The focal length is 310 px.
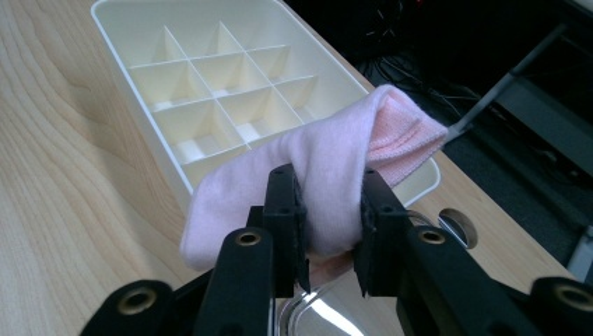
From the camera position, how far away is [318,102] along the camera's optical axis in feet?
1.142

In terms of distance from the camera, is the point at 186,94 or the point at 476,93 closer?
the point at 186,94

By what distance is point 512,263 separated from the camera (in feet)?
1.081

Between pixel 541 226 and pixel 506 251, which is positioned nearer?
pixel 506 251

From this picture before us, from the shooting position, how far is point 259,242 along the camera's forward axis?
6.6cm

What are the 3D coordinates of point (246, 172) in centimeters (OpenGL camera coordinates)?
(-2.0, -0.2, -12.4)

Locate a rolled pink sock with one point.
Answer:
(329, 174)

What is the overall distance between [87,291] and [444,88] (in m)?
1.831

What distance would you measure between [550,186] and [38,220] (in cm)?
206.5

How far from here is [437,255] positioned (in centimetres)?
6.1

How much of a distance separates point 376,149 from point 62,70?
0.343 metres

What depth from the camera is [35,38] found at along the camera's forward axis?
32.1 cm

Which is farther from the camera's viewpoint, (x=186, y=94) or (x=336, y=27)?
(x=336, y=27)

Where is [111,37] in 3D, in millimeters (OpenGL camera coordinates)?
(-175, 124, -286)

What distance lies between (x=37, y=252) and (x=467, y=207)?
41.2 centimetres

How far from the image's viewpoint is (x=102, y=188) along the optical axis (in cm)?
24.7

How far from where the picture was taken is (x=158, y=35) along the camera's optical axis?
1.030 feet

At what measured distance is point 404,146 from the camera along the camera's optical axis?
0.103m
